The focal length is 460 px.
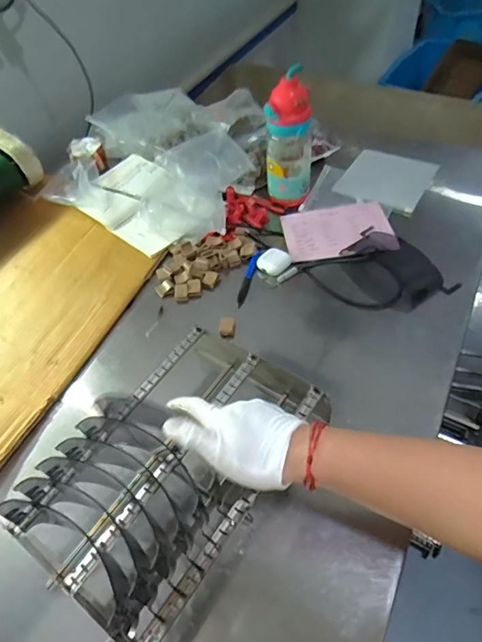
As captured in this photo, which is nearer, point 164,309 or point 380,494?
point 380,494

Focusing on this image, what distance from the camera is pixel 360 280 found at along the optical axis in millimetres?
744

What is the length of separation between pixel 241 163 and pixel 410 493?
25.26 inches

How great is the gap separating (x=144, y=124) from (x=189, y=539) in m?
0.766

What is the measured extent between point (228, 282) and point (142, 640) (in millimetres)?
492

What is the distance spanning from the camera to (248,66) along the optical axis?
1.559 meters

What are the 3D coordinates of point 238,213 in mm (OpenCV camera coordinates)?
(-4, -189, 802)

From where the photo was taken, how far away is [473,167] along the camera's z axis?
2.881 feet

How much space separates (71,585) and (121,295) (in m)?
0.407

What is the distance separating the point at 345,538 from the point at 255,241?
46.6 cm

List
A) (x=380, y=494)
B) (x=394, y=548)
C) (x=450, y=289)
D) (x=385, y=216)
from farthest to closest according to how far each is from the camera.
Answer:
(x=385, y=216) > (x=450, y=289) > (x=394, y=548) > (x=380, y=494)

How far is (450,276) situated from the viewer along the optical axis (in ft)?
2.217

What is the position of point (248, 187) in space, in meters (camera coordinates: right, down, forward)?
(0.014, -0.250, 0.857)

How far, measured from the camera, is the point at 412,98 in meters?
1.442

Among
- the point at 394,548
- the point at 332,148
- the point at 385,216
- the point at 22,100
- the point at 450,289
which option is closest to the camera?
the point at 394,548

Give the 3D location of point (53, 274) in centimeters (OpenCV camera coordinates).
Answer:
(-30.5, -7.7, 73.6)

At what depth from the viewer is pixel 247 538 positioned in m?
0.491

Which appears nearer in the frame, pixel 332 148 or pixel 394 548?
pixel 394 548

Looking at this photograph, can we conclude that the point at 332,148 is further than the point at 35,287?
Yes

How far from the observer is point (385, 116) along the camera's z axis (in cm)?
152.7

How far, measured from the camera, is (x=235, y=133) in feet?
2.929

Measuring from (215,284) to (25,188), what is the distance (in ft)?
1.357

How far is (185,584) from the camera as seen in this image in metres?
0.404
